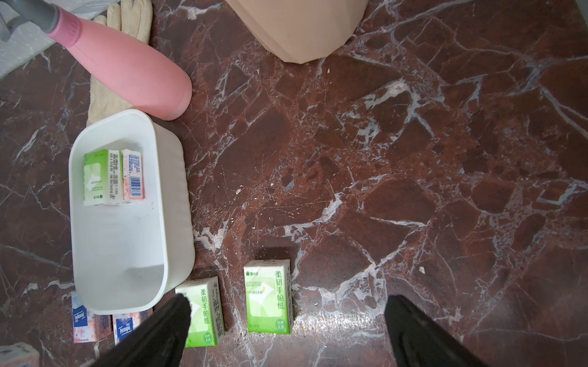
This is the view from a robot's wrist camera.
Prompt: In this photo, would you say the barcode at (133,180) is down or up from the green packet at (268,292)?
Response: Up.

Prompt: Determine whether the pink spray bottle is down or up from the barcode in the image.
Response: Up.

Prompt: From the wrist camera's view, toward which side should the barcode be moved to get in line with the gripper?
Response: Right.

